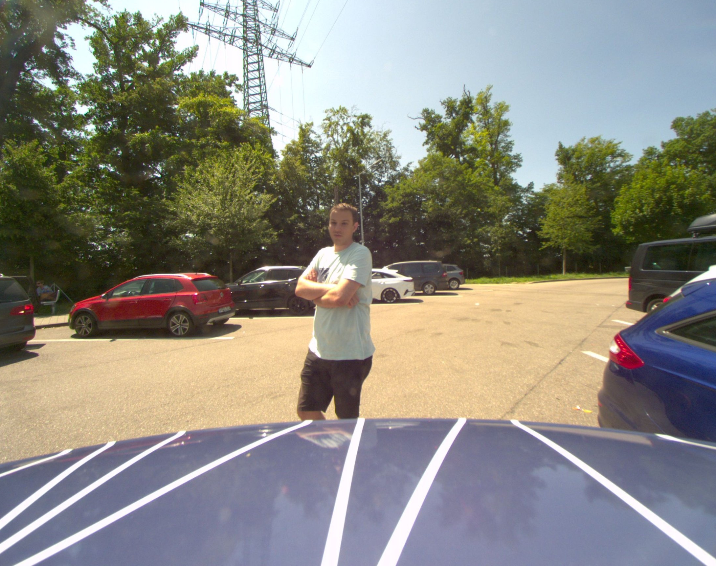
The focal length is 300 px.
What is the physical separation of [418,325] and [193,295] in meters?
5.71

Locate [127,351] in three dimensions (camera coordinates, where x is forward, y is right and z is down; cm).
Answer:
(650, -488, 144)

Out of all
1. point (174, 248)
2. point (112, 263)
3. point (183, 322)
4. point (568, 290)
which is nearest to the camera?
point (183, 322)

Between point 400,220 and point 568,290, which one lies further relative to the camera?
point 400,220

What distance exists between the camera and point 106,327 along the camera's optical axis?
23.3 feet

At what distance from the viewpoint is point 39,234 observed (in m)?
12.2

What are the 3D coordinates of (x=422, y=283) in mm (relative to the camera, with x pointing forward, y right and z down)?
(14557, 3178, -10)

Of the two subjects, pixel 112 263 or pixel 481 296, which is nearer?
pixel 481 296

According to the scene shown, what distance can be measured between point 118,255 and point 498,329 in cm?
2233

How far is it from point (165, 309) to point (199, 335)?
1.18 m

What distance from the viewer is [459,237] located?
86.3 feet

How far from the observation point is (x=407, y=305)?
12.1m

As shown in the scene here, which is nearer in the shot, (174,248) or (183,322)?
(183,322)

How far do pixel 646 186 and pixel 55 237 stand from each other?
38.5 meters

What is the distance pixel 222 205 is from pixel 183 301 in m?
10.8

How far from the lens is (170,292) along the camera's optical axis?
7.04m

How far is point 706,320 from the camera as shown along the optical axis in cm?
152

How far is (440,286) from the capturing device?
14.5m

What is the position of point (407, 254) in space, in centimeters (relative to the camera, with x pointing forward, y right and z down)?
(2613, 445, -259)

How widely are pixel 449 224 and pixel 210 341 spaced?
26272mm

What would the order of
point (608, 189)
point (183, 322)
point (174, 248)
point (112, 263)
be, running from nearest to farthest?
point (183, 322)
point (174, 248)
point (112, 263)
point (608, 189)

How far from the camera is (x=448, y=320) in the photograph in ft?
28.9

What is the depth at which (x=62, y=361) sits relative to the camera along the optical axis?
596 centimetres
